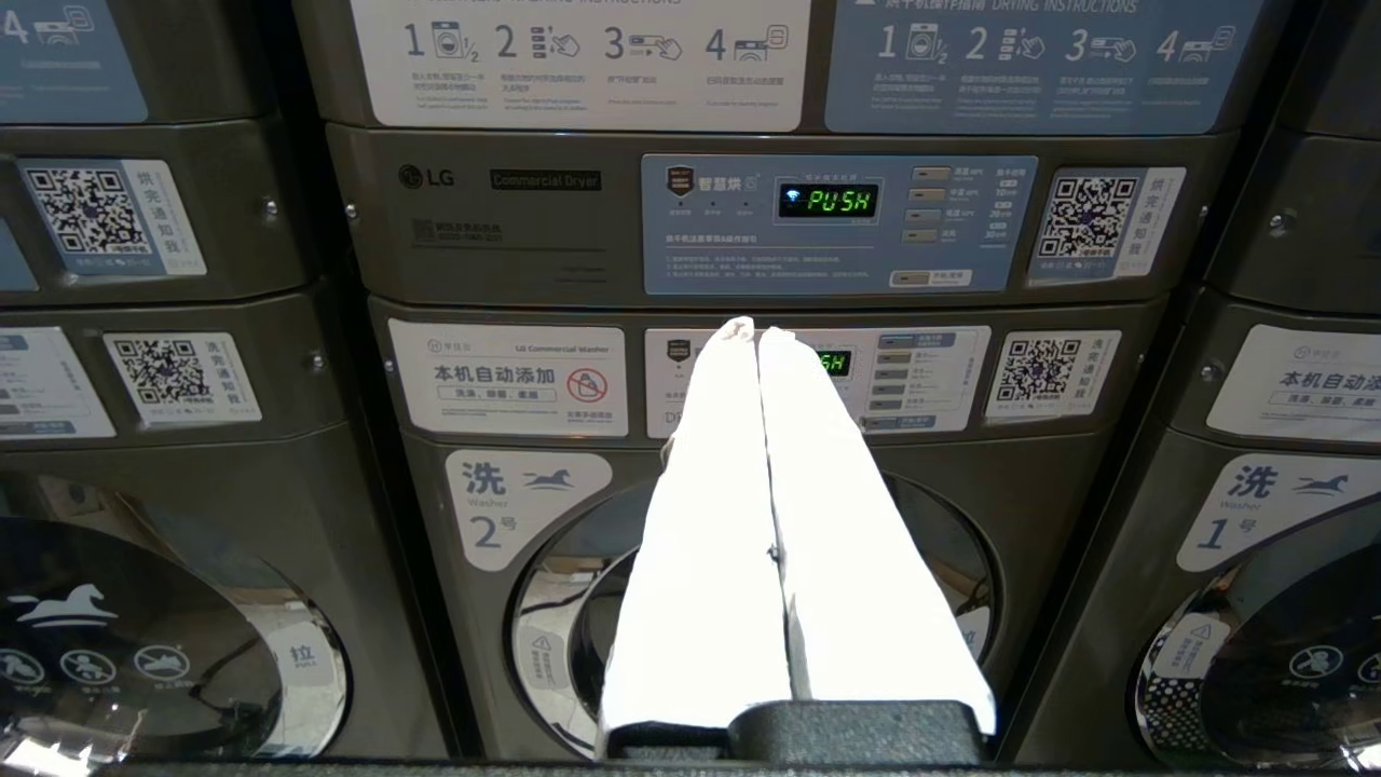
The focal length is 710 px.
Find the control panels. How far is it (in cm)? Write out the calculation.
Pixel: (841, 225)
Opposite edges: (643, 225), (1023, 225)
Size in the image = 1023 - 643 = 380 px
Physical size ~ 27.8 cm
Depth = focal length * physical size / size in the image = 710 * 27.8 / 380 = 51.9 cm
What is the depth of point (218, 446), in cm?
61.0
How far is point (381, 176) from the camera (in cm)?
48.5
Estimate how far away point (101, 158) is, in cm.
47.8
